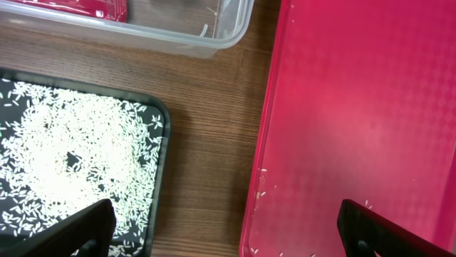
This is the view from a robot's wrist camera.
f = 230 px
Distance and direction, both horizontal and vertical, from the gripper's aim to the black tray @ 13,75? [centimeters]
Left: 19.8 centimetres, up: 2.4 centimetres.
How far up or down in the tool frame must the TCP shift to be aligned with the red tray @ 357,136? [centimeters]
Down: 6.2 centimetres.
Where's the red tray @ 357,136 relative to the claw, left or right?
Right.
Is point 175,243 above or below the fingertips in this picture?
Below.
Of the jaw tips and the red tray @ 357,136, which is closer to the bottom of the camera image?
The jaw tips.
